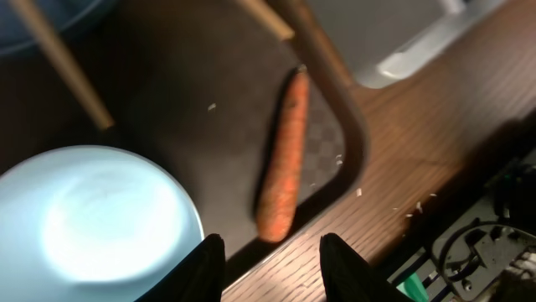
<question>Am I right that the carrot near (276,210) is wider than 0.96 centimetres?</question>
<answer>Yes.</answer>
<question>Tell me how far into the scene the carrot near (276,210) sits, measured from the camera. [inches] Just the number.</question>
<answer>7.5</answer>
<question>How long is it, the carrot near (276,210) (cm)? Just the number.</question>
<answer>12.8</answer>
